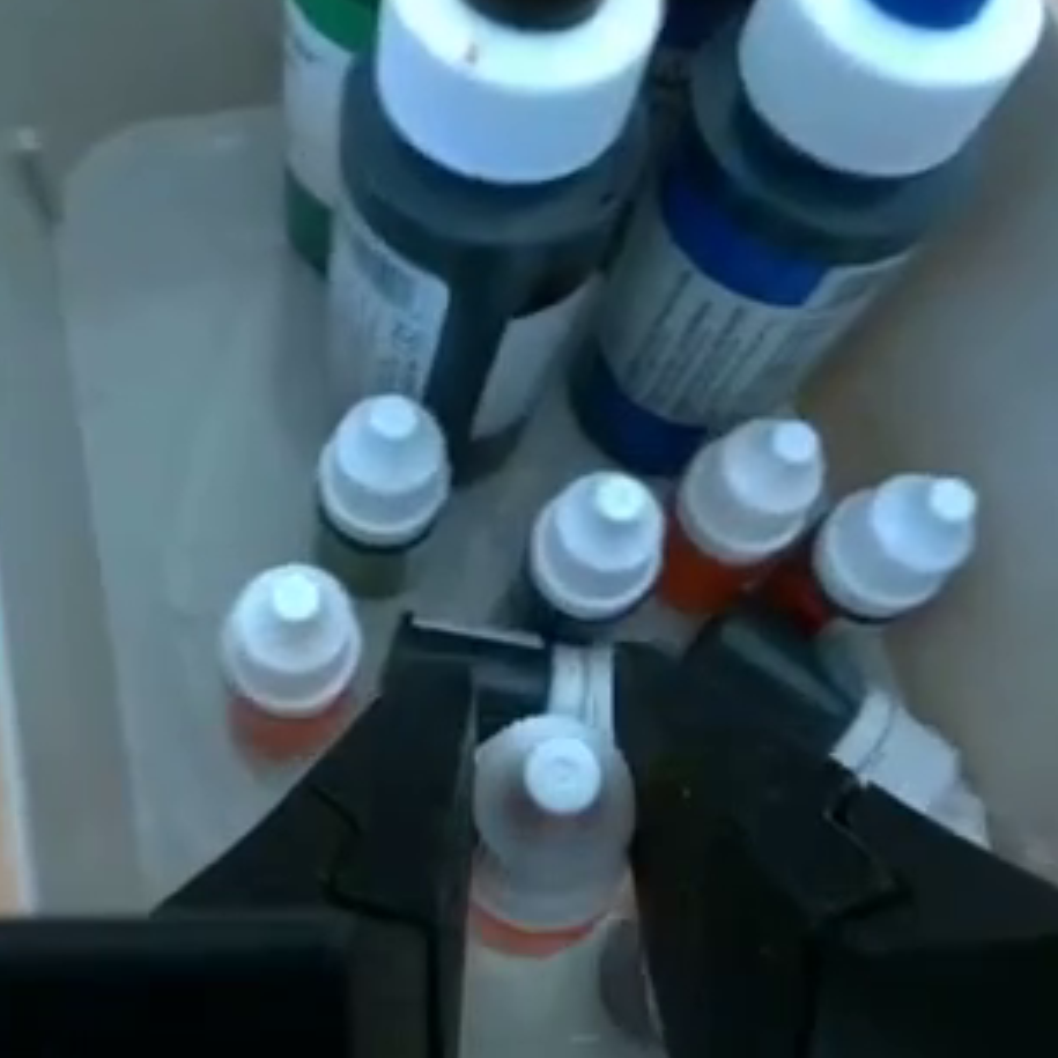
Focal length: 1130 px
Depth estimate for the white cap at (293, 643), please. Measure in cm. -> about 13.8 cm
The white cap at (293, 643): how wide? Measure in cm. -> about 1.7 cm
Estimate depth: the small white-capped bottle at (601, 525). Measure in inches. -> about 5.7 in
